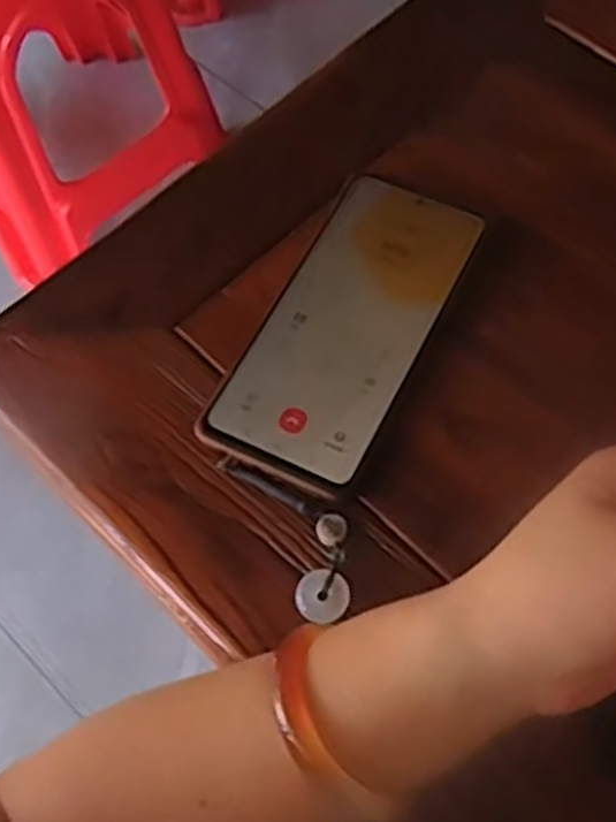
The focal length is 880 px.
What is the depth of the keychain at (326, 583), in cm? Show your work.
Edges: (323, 513), (322, 625)
Real size across the line of sight: about 4.6 cm
Size in pixels = sqrt((323 - 322)^2 + (625 - 513)^2) = 112 px
Depth = focal length * real size / size in pixels = 880 * 4.6 / 112 = 36.1 cm
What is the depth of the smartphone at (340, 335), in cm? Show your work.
Edges: (414, 193), (266, 470)
Real size across the line of sight: about 14.5 cm
Size in pixels = sqrt((414 - 266)^2 + (470 - 193)^2) = 314 px
Depth = focal length * real size / size in pixels = 880 * 14.5 / 314 = 40.6 cm
